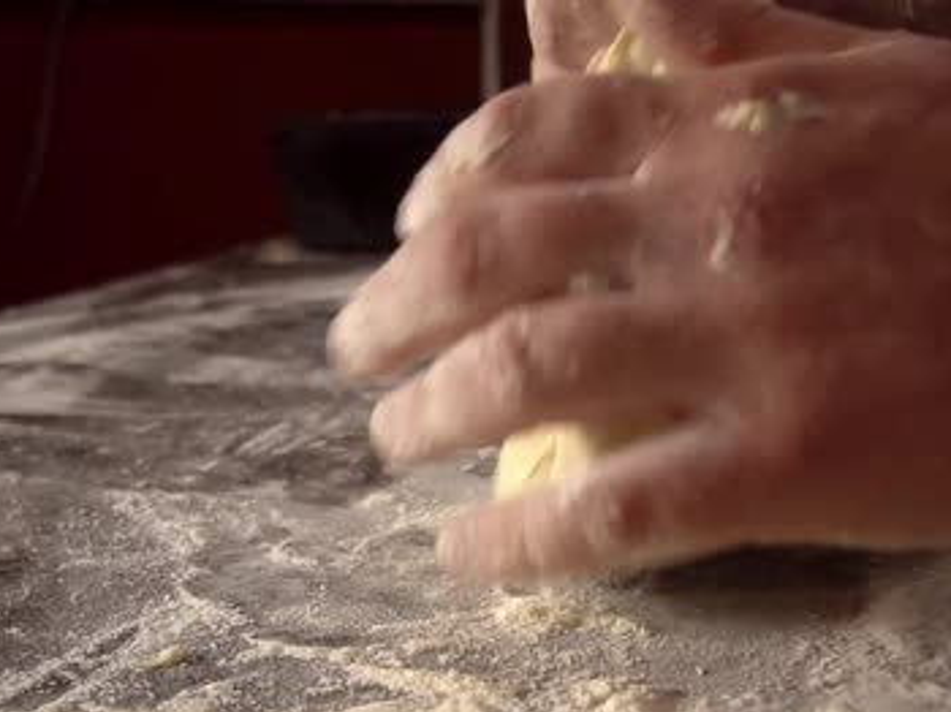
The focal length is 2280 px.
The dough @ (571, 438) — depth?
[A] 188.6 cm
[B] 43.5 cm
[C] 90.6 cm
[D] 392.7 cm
B
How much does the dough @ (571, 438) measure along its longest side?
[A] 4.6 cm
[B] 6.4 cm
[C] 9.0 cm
C
